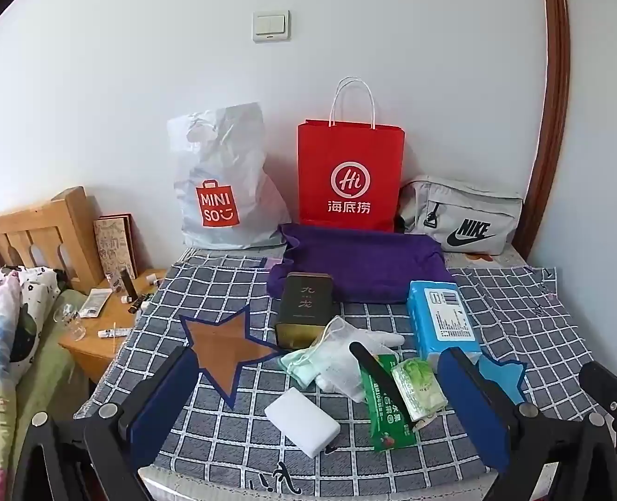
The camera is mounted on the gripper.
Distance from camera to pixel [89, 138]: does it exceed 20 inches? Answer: yes
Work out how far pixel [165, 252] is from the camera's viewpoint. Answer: It's about 34.3 inches away.
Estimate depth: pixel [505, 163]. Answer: Maybe 26.6 inches.
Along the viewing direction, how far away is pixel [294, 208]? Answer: About 29.9 inches from the camera.
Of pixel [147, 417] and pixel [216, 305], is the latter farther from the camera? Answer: yes
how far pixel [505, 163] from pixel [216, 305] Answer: Close to 33.4 inches.
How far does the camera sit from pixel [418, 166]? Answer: About 27.8 inches.
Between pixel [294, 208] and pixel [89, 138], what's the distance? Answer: About 27.9 inches, straight-line.
